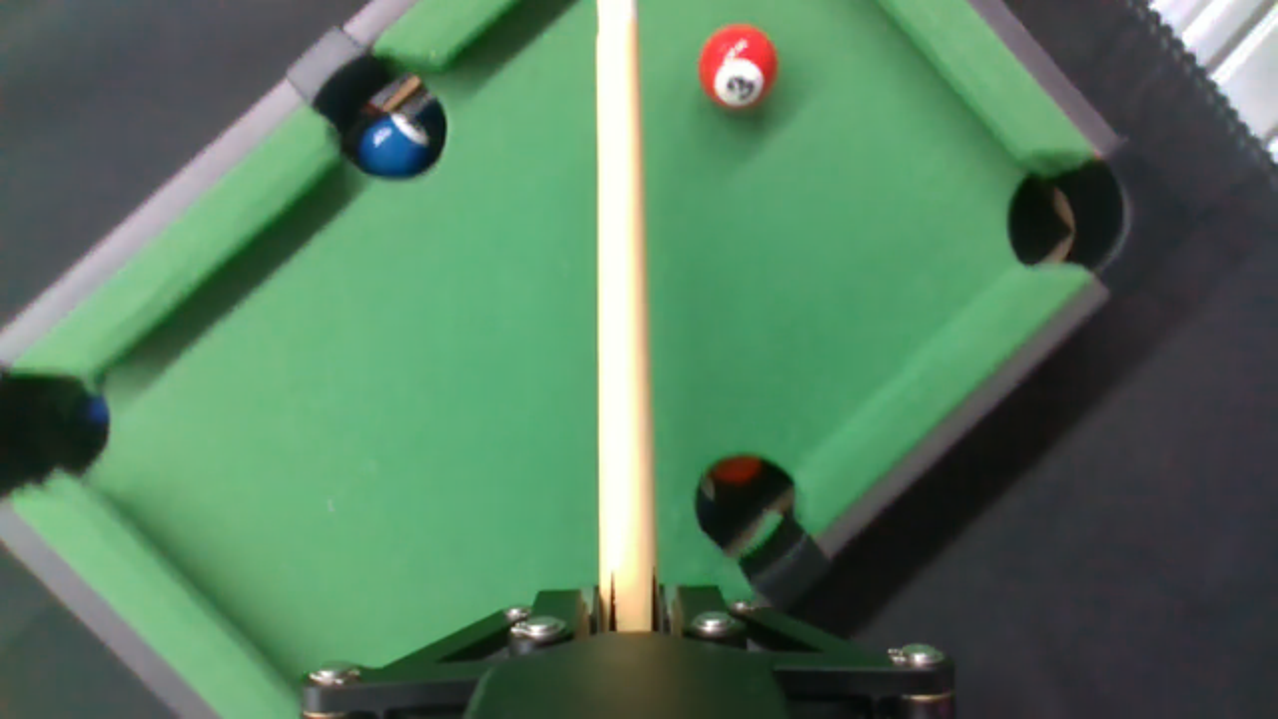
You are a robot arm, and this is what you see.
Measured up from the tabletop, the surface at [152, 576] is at 1.8 cm.
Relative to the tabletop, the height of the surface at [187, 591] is 1.6 cm.
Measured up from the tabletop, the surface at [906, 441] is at 1.6 cm.
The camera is 31.3 cm above the tabletop.
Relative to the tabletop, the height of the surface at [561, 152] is 0.0 cm.
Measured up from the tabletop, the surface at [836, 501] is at 1.7 cm.
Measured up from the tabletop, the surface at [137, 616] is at 1.8 cm.
